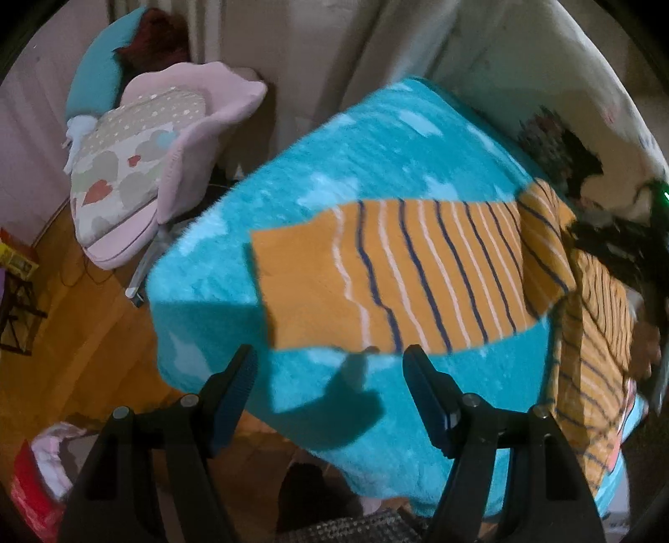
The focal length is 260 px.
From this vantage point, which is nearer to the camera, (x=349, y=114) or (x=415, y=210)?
(x=415, y=210)

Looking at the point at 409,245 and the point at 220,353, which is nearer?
the point at 220,353

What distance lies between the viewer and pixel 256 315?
152 millimetres

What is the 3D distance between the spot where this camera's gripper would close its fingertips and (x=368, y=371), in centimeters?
4.1

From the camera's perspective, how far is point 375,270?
17.2cm

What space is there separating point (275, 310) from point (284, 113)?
0.603 metres

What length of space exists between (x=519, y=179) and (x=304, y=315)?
0.337 meters

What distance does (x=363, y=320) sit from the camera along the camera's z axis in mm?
159

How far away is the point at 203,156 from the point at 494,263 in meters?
0.538

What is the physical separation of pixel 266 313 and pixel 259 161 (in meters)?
0.824

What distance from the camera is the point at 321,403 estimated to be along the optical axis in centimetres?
14.4

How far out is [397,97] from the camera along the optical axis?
9.75 inches

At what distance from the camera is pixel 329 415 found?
143 mm

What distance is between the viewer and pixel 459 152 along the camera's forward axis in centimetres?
25.1

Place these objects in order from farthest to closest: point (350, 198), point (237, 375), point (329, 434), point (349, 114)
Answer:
point (349, 114) → point (350, 198) → point (329, 434) → point (237, 375)

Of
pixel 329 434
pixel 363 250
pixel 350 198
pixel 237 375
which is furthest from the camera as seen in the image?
pixel 350 198

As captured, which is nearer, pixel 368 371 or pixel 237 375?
pixel 237 375

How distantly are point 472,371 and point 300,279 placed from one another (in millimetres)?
148

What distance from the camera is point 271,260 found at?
144 mm

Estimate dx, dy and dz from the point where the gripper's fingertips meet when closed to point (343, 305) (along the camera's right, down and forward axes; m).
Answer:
(0.008, -0.019, 0.027)

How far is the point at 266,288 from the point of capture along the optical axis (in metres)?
0.142

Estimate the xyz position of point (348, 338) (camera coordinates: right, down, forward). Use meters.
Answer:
(0.010, 0.035, 0.153)

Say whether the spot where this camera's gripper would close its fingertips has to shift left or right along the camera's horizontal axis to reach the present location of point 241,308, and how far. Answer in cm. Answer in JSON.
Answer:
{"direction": "left", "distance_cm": 5.5}

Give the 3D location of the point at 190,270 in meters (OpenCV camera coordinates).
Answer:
(-0.094, -0.006, 0.154)

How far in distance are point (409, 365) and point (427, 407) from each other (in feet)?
0.082

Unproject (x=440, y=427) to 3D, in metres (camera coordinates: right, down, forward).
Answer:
(0.036, 0.048, 0.069)

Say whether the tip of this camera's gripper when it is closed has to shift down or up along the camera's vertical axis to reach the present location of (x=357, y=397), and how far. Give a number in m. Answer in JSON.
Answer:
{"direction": "down", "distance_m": 0.038}
